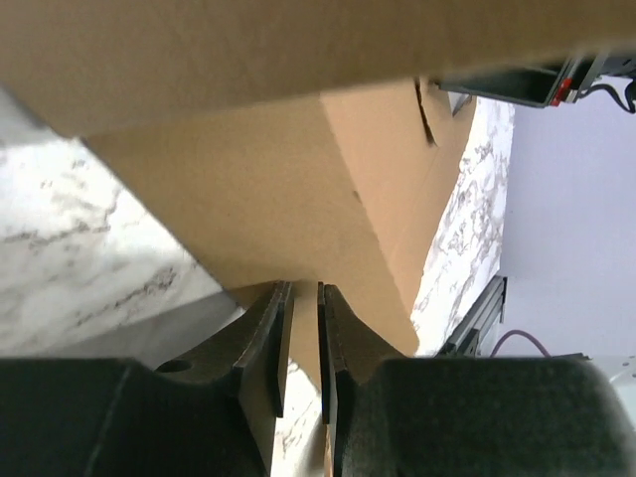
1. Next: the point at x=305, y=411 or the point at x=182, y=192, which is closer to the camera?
point at x=182, y=192
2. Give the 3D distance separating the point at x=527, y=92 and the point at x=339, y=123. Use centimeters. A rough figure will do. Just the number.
17
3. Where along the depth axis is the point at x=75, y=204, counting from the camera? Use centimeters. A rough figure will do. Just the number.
10
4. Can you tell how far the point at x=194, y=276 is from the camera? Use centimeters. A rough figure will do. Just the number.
13
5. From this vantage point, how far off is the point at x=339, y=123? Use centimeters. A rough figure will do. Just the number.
19
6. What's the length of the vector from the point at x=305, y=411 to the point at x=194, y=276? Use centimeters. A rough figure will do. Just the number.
11
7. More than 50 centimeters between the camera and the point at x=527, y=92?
No.
